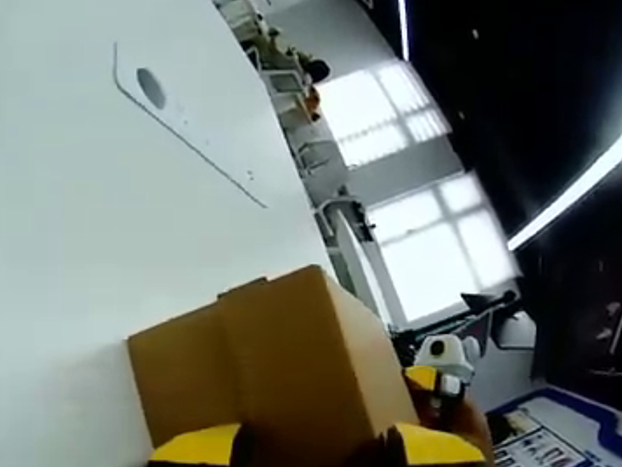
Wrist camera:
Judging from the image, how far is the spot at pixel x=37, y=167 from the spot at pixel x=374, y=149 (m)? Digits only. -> 5.89
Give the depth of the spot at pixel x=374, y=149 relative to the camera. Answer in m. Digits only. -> 5.79
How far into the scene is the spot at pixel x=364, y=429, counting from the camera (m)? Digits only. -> 0.10
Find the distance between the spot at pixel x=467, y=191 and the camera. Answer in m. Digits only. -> 5.39
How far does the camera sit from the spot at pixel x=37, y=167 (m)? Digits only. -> 0.18
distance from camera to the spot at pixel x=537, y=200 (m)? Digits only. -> 4.05
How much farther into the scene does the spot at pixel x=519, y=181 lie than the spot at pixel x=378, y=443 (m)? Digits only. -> 4.19
